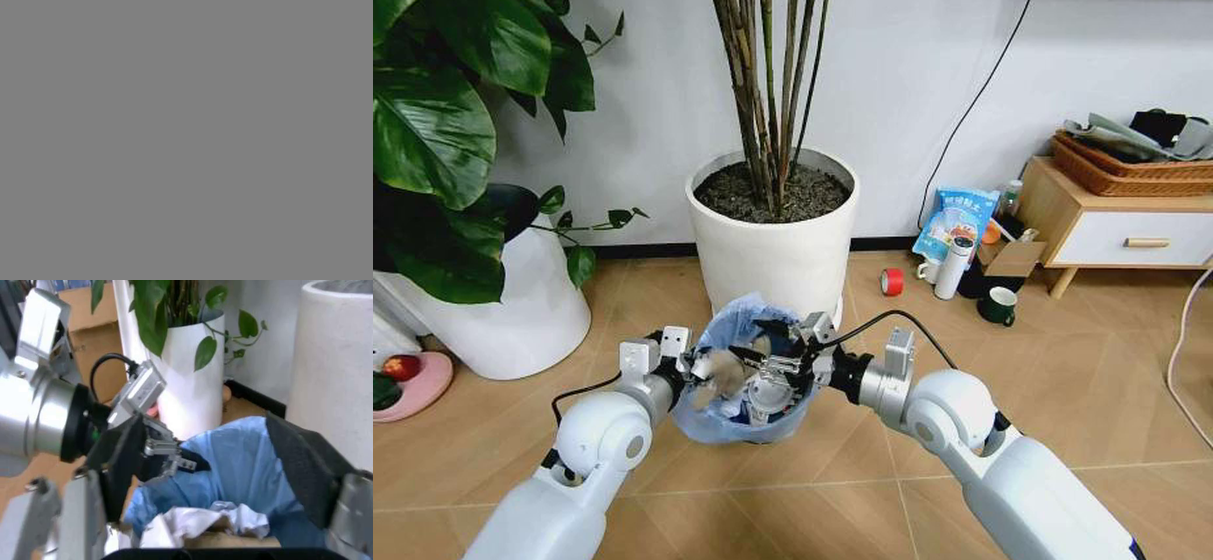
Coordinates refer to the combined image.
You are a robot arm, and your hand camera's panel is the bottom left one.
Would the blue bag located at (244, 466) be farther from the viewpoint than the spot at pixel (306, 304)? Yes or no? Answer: no
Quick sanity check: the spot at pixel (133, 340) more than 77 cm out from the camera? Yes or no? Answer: yes
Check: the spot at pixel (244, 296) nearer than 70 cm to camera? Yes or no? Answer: no
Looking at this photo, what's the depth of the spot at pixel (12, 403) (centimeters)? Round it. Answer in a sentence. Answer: In camera coordinates, the spot at pixel (12, 403) has a depth of 19 cm.
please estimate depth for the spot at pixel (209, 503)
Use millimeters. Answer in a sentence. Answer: Seen from the camera, the spot at pixel (209, 503) lies at a depth of 323 mm.
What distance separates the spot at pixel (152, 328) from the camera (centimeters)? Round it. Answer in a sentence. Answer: Relative to the camera, the spot at pixel (152, 328) sits at a depth of 65 cm.
